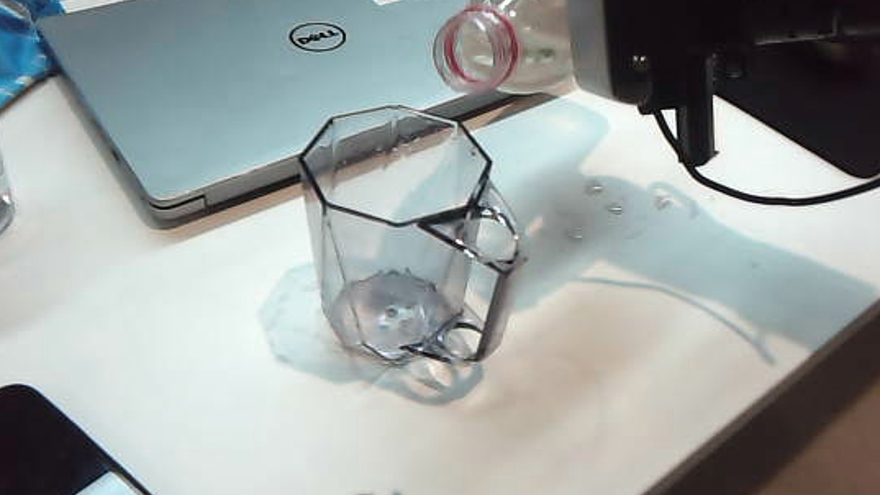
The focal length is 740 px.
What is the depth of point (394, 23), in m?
0.558
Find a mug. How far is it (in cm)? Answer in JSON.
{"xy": [405, 236], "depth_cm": 29.3}
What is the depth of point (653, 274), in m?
0.421
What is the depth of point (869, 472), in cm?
123.6
